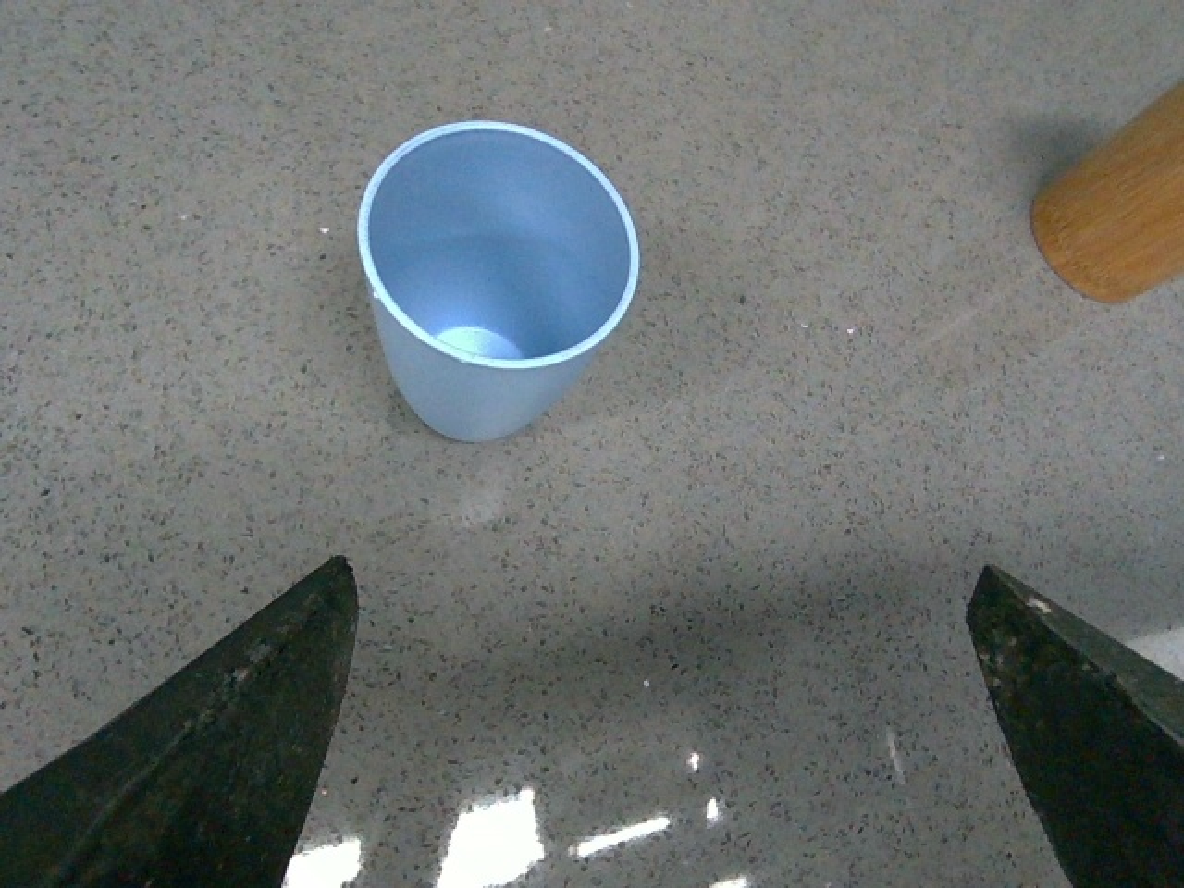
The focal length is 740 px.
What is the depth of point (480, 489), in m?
0.285
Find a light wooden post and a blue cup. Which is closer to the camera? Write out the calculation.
Light wooden post: at (1107, 222), depth ≈ 36.9 cm
Blue cup: at (494, 239), depth ≈ 26.0 cm
Depths: 26.0 < 36.9
Answer: blue cup
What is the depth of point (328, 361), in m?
0.286
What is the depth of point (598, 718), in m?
0.268
